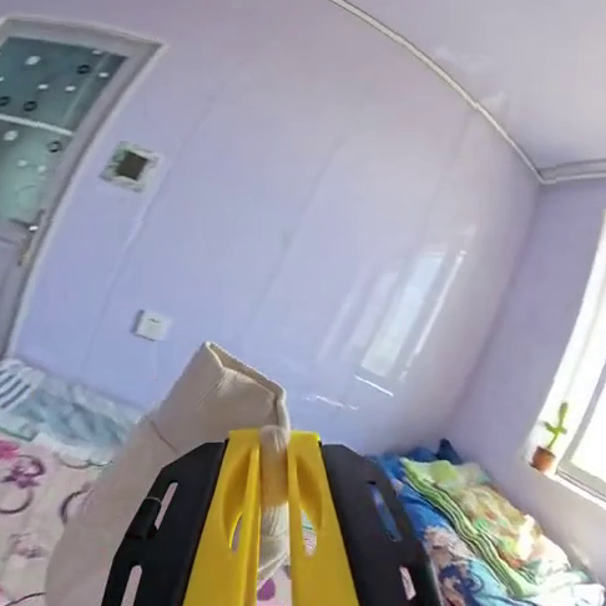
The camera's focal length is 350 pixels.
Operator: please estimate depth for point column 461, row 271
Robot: 1.81 metres
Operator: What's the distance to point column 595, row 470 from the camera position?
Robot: 1.08 metres
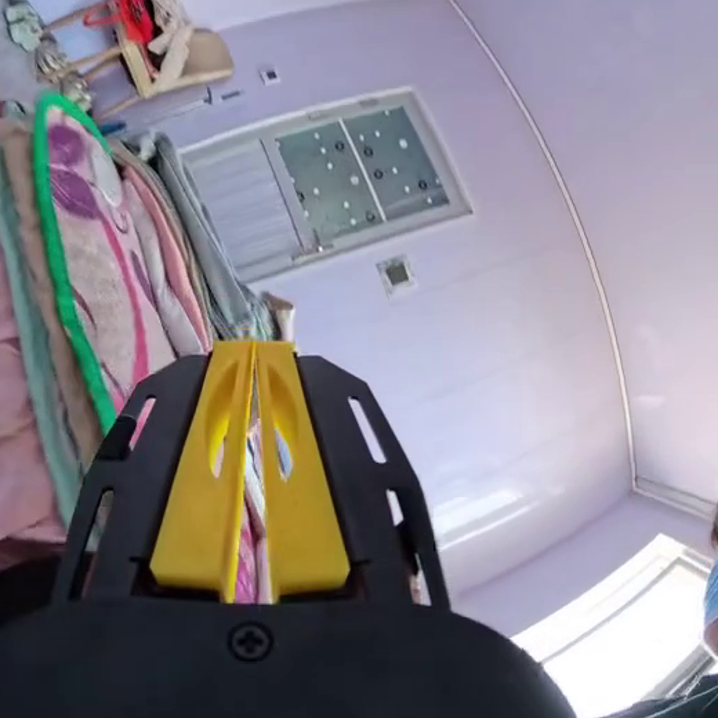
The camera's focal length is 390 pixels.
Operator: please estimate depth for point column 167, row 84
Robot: 1.58 metres
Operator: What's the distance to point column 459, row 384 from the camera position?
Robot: 2.15 metres
